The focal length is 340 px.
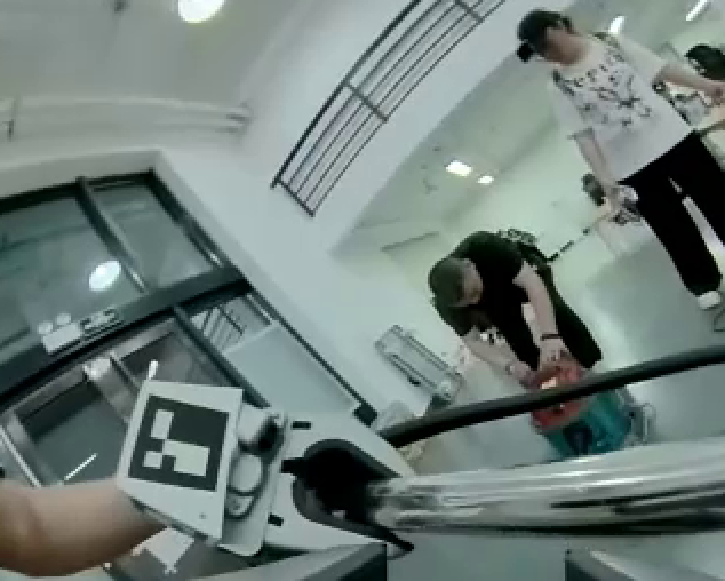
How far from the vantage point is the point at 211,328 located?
135.83 inches

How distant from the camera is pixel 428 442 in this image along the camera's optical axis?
10.156ft

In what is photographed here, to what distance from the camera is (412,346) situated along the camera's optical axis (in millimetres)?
4223

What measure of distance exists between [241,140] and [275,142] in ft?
2.195

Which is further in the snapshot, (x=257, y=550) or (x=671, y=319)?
(x=671, y=319)

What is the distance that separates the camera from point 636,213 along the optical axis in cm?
139.8

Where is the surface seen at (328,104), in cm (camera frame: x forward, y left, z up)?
(440.0, 49.7, 230.1)

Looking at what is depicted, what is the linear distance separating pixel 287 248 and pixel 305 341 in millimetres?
1179

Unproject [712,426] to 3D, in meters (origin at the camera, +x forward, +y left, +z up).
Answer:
(0.692, -1.122, -0.383)

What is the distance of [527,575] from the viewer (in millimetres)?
853

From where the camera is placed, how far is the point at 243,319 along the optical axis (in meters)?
3.798

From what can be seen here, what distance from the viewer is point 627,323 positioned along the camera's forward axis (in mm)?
1786

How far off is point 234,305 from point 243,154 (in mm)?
2484

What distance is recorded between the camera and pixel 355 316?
164.67 inches

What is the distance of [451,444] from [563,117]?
2421 mm

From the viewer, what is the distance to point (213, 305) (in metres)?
3.642

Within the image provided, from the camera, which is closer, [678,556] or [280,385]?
[678,556]

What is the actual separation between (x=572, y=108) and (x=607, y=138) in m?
0.223

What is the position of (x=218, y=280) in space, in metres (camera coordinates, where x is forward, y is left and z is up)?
(3.714, 1.476, 0.140)

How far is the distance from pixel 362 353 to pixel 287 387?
90.2 cm

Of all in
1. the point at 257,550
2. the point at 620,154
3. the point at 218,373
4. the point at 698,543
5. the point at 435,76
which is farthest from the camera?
the point at 435,76

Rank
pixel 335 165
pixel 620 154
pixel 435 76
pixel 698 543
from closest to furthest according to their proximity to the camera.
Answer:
pixel 698 543
pixel 620 154
pixel 435 76
pixel 335 165

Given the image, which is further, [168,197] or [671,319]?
[168,197]
